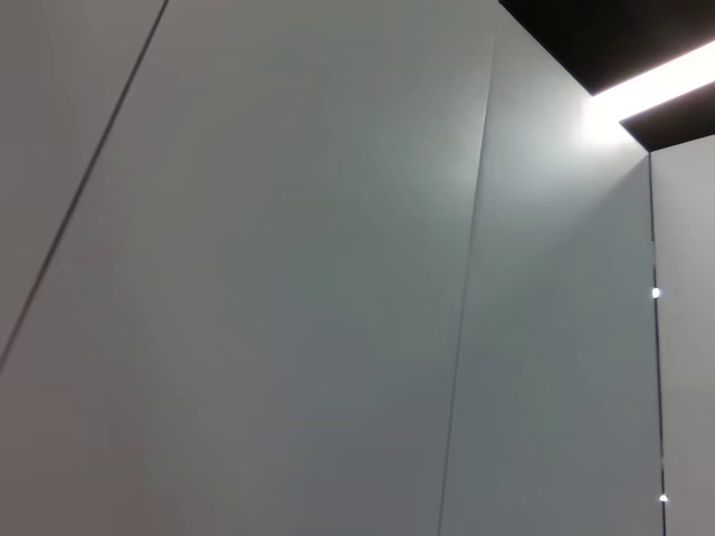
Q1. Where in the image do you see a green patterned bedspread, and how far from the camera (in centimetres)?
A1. I don't see a green patterned bedspread.

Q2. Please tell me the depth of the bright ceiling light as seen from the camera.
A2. around 225.2 centimetres

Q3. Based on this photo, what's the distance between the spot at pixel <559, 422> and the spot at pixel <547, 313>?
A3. around 13.4 centimetres

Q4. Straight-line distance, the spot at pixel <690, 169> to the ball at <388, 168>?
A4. There isn't a ball in this view.

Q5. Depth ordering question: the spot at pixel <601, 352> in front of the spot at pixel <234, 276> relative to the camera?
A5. no

